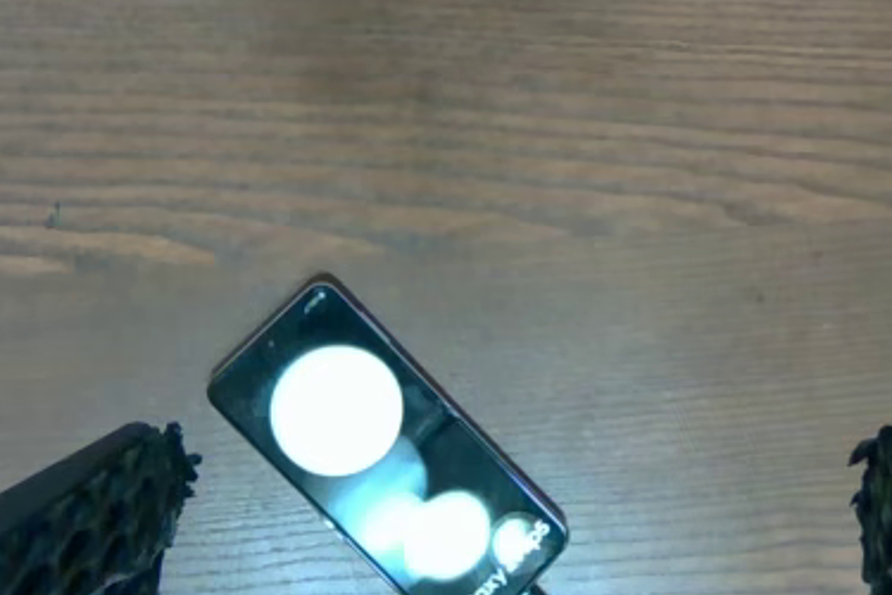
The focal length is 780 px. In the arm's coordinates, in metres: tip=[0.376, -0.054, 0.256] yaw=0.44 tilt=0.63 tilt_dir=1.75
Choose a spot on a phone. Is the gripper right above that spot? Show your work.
Phone: pixel (319, 389)
Going straight down, the gripper lands at: (413, 359)
Offset right in the picture ~ -0.039 m
Offset up in the picture ~ -0.013 m
Picture right, in the arm's axes = (cos(yaw), sin(yaw)) = (cos(0.44), sin(0.44)) = (0.905, 0.426)
Picture up, in the arm's axes = (-sin(yaw), cos(yaw)) = (-0.426, 0.905)
Move = offset right * picture right + offset up * picture up = -0.039 * (0.905, 0.426) + (-0.013) * (-0.426, 0.905) = (-0.030, -0.028) m
New position = tip + move = (0.376, -0.054) + (-0.030, -0.028) = (0.346, -0.082) m
Length of the move = sqrt((-0.030)**2 + (-0.028)**2) = 0.041 m
Lined up (within 0.02 m)? 0.041 >= 0.02, so no
